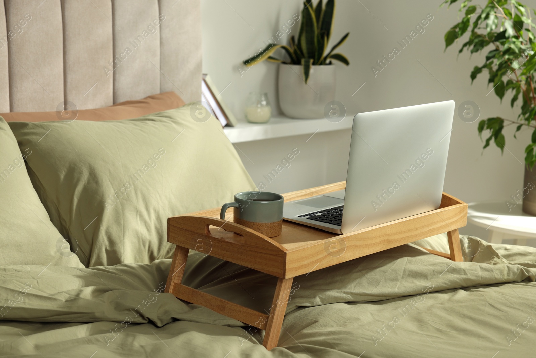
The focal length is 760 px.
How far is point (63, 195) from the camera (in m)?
1.53
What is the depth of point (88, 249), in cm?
151.1
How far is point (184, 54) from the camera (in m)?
2.22
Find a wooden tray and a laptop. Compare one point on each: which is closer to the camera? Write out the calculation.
Wooden tray: at (294, 250), depth ~ 124.1 cm
Laptop: at (386, 171), depth ~ 136.6 cm
Comparison: 124.1 < 136.6
Closer to the camera: wooden tray
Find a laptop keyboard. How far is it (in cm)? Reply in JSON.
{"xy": [327, 215], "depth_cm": 144.7}
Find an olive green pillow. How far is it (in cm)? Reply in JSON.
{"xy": [129, 180], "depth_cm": 156.1}
